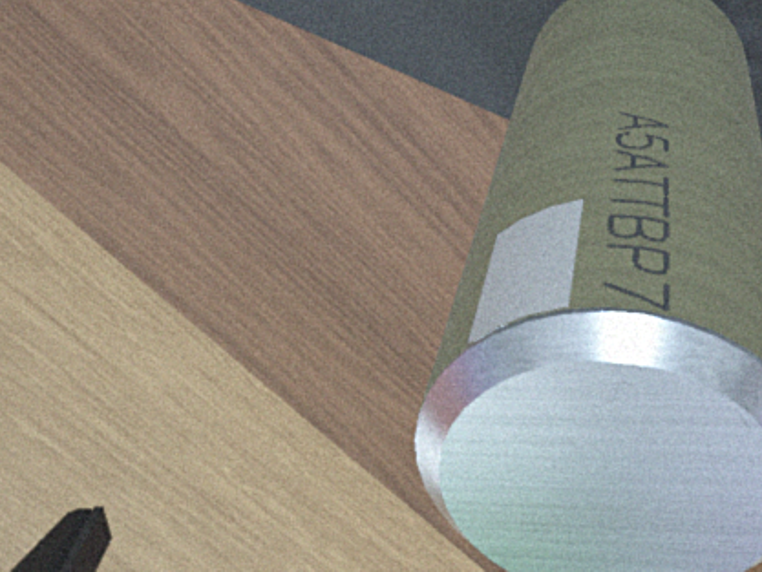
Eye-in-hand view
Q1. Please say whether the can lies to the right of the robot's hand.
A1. Yes.

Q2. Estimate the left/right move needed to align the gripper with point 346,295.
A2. 4.9 cm left.

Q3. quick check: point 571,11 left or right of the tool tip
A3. Right.

